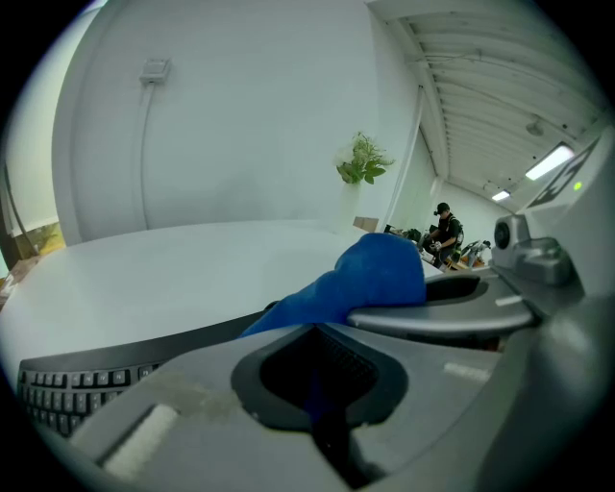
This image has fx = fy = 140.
Is the point at [184, 288] or the point at [251, 324] the nearer one?
The point at [251, 324], it seems.
What's the camera's distance to the point at [338, 178]? A rough figure will do.
Close to 79 centimeters.
does the point at [184, 231] sit closer to the lens than the point at [253, 286] does
no
What's the straight distance from the point at [184, 231] over to the point at [423, 148]? A rough figure will do.
Close to 321 centimeters.
Is the point at [423, 148] nearer the camera than the point at [348, 352], or is it the reverse?
Closer: the point at [348, 352]
How far is it from the point at [184, 288] over to the point at [253, 286]? A rough figure will do.
~10 centimeters
